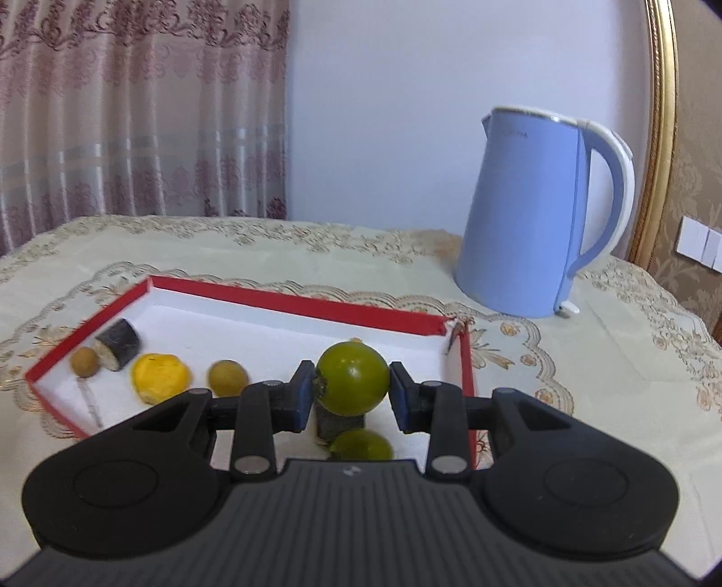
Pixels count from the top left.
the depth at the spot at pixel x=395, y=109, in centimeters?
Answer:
101.7 cm
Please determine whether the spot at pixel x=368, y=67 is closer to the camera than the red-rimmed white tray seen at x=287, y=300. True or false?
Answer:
false
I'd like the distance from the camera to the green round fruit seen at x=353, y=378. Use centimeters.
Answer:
12.7 cm
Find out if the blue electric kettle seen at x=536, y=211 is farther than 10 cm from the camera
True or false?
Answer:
true
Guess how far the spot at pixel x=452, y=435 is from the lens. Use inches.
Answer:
2.6 in
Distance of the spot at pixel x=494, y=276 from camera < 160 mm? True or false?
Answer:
false
